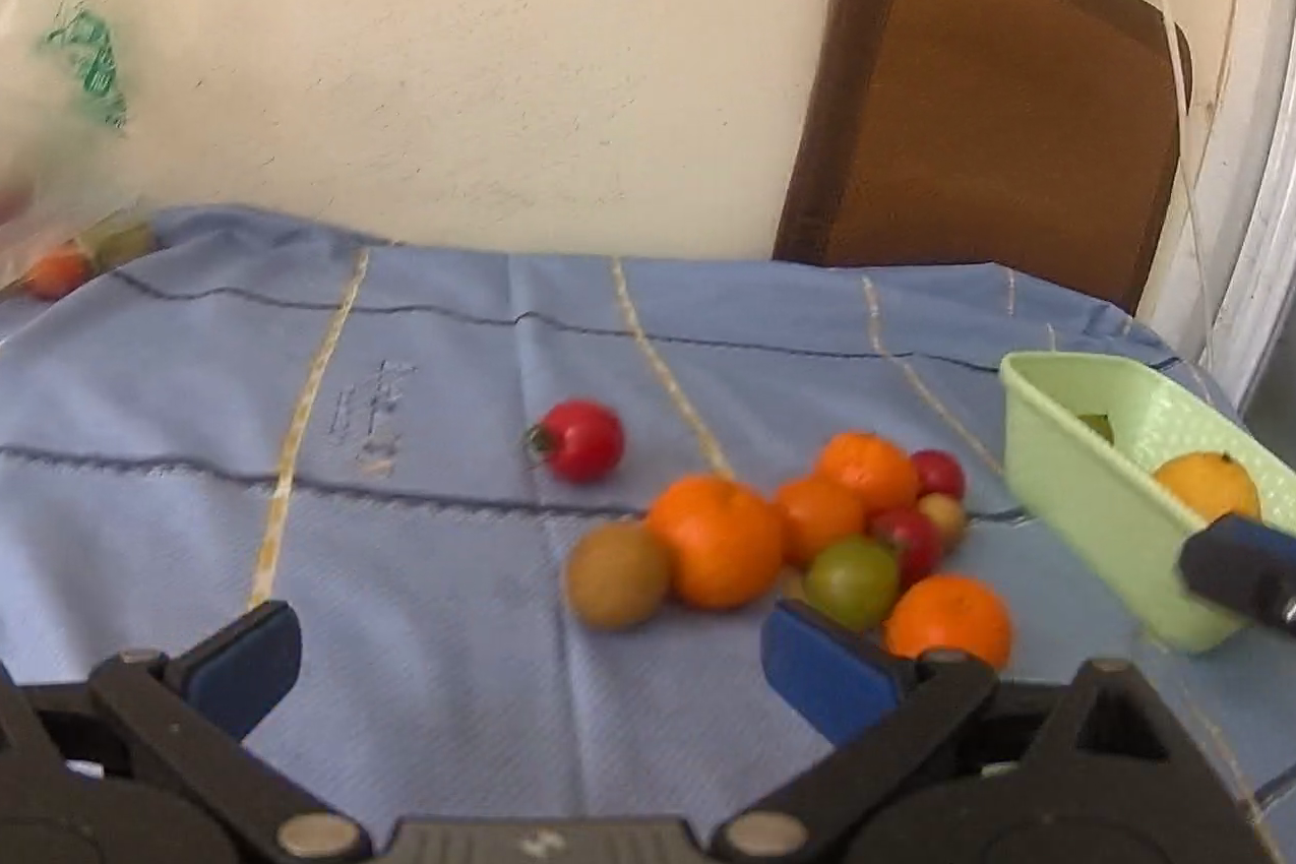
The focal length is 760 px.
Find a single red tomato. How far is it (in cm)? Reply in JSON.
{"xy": [578, 439], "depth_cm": 24.9}
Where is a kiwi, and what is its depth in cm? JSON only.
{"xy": [618, 577], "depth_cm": 19.1}
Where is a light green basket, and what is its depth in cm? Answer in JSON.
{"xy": [1112, 485], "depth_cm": 22.6}
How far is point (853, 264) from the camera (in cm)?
48.0
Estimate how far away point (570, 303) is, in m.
0.42
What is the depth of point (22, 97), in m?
0.32
